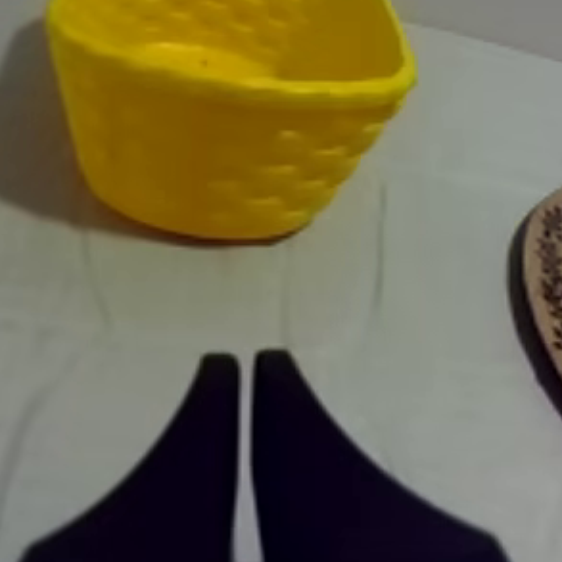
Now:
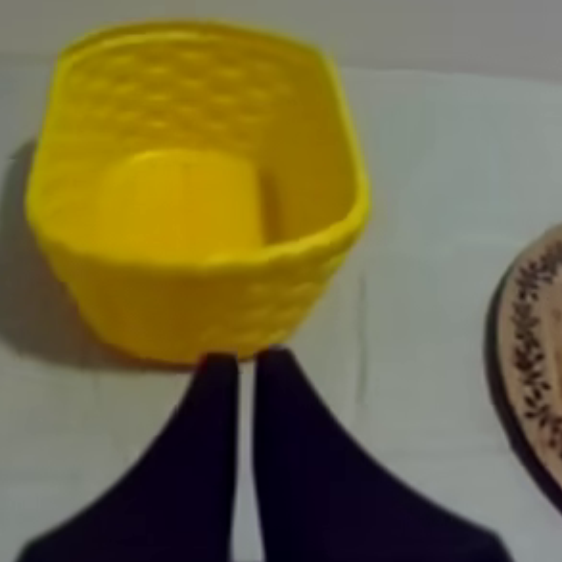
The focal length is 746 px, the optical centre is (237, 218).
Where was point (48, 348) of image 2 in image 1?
[32, 202]
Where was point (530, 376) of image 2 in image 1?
[558, 310]
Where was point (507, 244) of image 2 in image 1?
[529, 191]
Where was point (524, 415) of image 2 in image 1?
[553, 344]
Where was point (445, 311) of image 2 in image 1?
[467, 239]
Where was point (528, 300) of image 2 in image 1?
[553, 239]
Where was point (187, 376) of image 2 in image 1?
[184, 252]
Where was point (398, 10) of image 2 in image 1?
out of view
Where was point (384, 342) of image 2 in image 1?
[402, 256]
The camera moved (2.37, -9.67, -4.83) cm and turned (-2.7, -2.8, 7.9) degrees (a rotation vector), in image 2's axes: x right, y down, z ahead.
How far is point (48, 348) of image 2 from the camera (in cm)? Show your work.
Match in image 1: (32, 202)
Lens distortion: too large to triangulate
Depth ~ 46.0 cm
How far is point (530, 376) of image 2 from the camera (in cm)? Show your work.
Match in image 1: (558, 310)
Lens distortion: too large to triangulate
Depth ~ 45.4 cm
